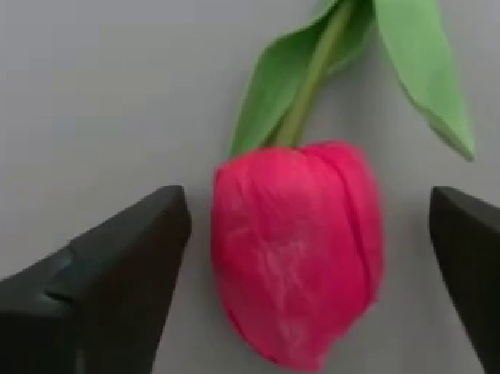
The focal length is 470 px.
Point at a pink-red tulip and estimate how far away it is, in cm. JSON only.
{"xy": [296, 252], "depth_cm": 8.5}
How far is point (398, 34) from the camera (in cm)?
10.5
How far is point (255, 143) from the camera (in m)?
0.111
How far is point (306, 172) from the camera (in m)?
0.089
